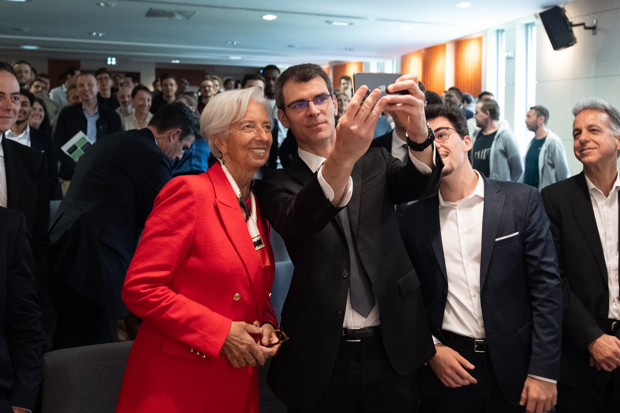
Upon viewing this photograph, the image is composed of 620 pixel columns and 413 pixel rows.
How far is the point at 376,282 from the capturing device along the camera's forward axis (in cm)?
161

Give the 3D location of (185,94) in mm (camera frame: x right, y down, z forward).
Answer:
(-1471, -1329, 6568)

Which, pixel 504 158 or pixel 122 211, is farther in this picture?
pixel 504 158

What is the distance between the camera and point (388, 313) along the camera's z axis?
1.62m

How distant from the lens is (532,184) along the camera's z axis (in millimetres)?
6586

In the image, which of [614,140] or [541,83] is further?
[541,83]

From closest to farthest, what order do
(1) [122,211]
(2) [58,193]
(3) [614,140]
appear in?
(3) [614,140], (1) [122,211], (2) [58,193]

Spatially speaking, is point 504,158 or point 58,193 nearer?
point 58,193

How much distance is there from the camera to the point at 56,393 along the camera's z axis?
6.08 feet

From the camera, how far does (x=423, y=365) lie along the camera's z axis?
5.90ft

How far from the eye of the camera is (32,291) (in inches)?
73.7

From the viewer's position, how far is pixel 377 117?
134 centimetres

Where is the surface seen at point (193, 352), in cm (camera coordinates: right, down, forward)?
(-32, 40, 154)

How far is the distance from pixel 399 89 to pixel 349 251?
50cm

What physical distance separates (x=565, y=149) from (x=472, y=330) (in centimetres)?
717

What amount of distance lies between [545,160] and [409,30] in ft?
17.8

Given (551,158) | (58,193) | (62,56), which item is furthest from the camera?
(62,56)

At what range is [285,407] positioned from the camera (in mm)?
2408

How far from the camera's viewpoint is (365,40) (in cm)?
1224

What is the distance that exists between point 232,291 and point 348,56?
14306mm

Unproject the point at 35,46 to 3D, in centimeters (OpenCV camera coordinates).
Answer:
(-729, -426, 1480)

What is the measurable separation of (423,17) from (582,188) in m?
7.95

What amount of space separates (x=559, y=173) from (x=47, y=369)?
579 cm
